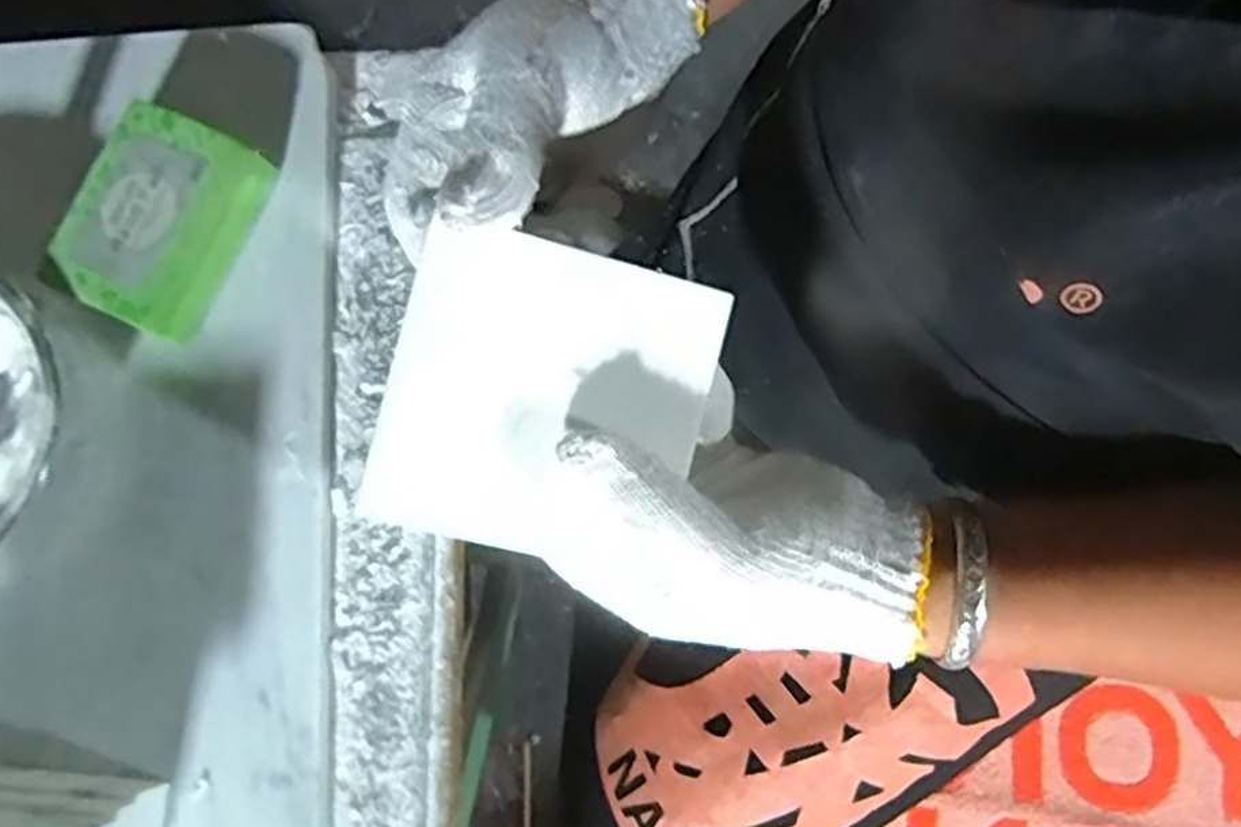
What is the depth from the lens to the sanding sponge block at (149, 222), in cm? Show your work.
Edges: (211, 127), (109, 316)
True size across the view ≈ 9.7 cm
Size in pixels = √((211 - 109)² + (316 - 127)²) = 215 px
Focal length ≈ 830 px
Distance = focal length · true size / size in pixels = 830 · 9.7 / 215 = 37.4 cm
